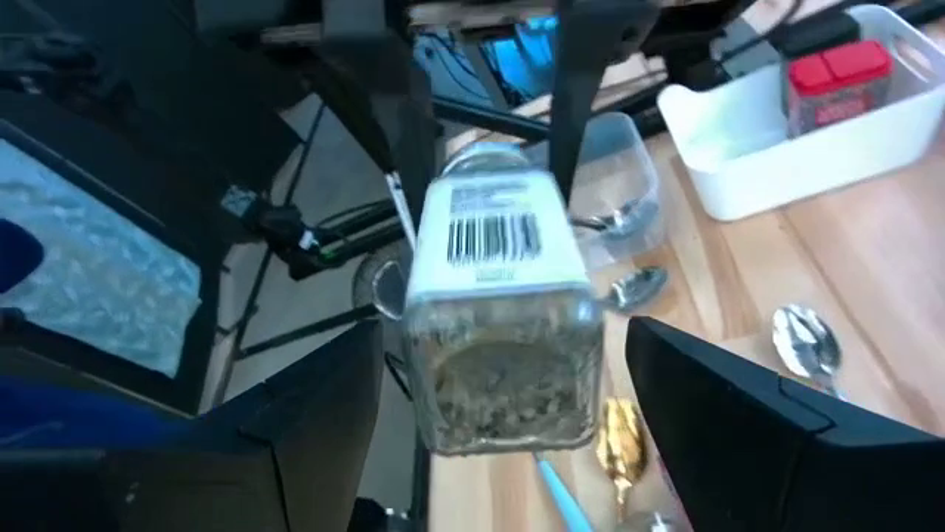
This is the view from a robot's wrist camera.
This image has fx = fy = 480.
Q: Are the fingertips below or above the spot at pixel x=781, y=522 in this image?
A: In the image, the fingertips are above the spot at pixel x=781, y=522.
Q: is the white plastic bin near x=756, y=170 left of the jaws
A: No
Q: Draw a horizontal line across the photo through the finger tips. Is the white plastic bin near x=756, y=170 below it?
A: No.
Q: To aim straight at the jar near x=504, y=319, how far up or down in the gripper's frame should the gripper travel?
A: That's 0.9 centimetres up, gripper frame.
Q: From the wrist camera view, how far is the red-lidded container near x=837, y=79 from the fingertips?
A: About 43.8 centimetres straight-line.
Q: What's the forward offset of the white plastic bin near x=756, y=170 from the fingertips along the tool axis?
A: 31.4 centimetres along the approach axis.
